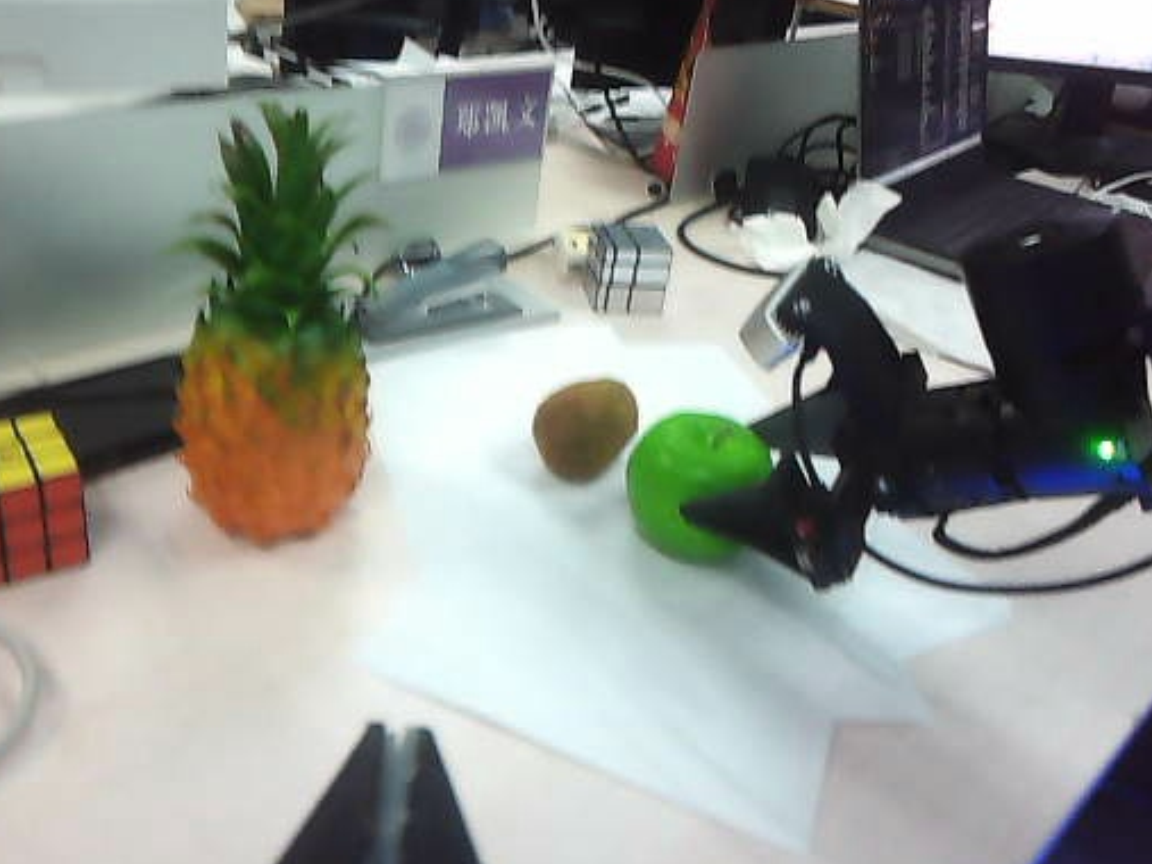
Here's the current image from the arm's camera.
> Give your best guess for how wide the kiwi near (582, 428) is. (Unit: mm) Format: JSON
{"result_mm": 65}
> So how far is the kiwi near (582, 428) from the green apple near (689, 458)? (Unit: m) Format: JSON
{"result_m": 0.080}
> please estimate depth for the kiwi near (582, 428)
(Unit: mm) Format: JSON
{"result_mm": 600}
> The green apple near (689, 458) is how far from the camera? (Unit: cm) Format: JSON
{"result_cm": 53.9}
